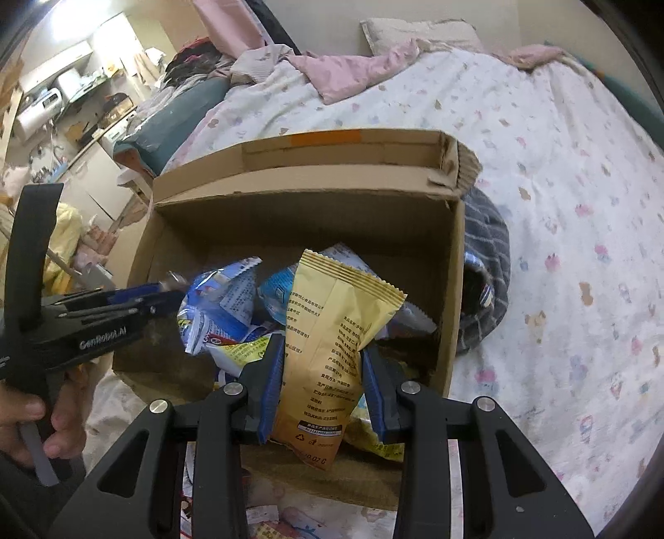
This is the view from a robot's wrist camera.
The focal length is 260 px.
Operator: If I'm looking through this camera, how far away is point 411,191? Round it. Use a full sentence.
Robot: The camera sees point 411,191 at a depth of 0.14 m.
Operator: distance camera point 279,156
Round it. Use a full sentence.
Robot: Point 279,156 appears at a camera distance of 0.33 m.
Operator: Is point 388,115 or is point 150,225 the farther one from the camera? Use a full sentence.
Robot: Of point 388,115 and point 150,225, the one sitting further away is point 388,115.
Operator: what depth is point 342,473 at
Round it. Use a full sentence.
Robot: Point 342,473 lies at roughly 0.12 m from the camera.
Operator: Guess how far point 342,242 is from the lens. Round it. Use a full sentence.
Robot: The distance from the camera to point 342,242 is 0.21 m.
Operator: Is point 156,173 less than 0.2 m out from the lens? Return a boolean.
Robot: False
